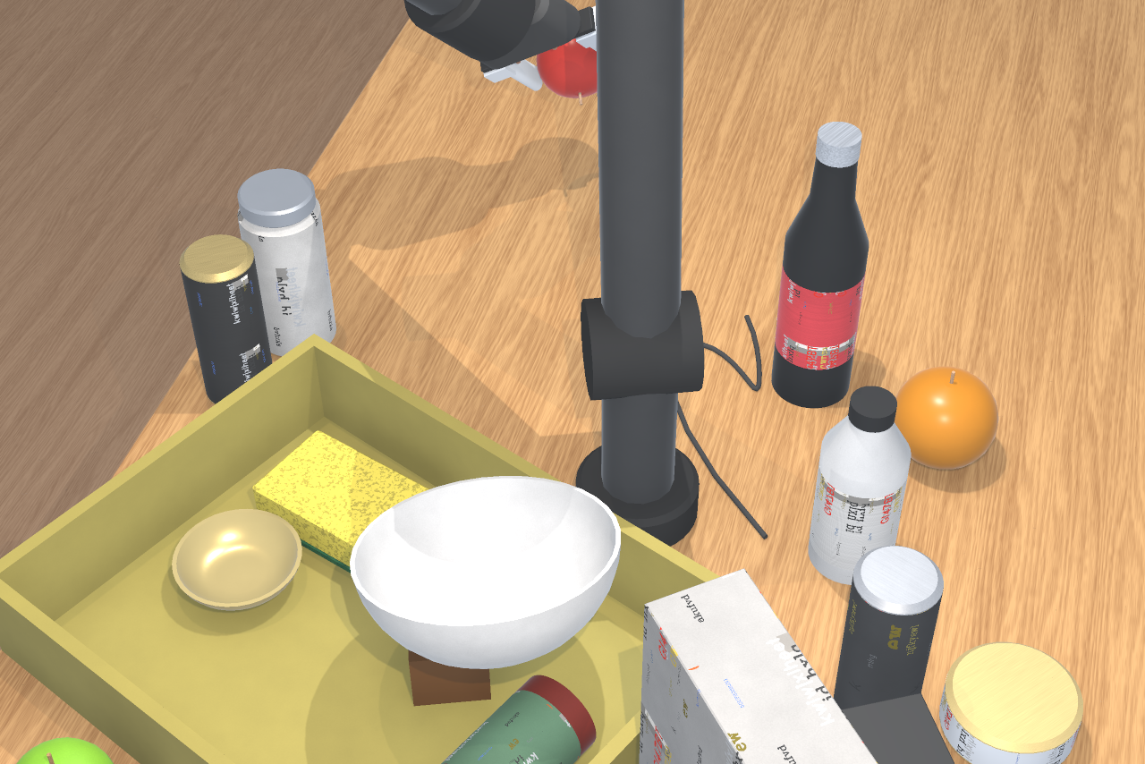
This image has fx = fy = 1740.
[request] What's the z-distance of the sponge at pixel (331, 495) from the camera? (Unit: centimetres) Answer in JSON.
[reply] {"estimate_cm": 120.5}
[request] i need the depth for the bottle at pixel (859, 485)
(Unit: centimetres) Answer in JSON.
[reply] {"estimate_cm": 112.6}
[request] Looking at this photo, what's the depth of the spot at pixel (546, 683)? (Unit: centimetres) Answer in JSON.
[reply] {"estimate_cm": 106.3}
